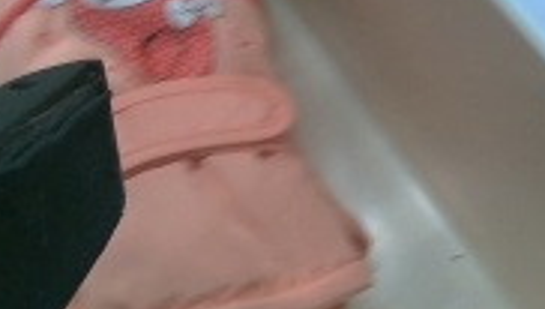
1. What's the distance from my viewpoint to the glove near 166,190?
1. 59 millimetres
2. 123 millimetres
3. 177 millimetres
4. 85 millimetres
3. 177 millimetres
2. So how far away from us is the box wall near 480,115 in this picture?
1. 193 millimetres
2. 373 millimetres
1. 193 millimetres
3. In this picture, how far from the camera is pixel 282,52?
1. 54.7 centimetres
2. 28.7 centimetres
2. 28.7 centimetres
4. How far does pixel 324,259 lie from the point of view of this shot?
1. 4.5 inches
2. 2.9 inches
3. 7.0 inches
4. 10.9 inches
3. 7.0 inches
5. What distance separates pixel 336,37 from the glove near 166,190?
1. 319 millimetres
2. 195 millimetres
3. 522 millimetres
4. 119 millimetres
4. 119 millimetres
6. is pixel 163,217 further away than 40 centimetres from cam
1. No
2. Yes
1. No
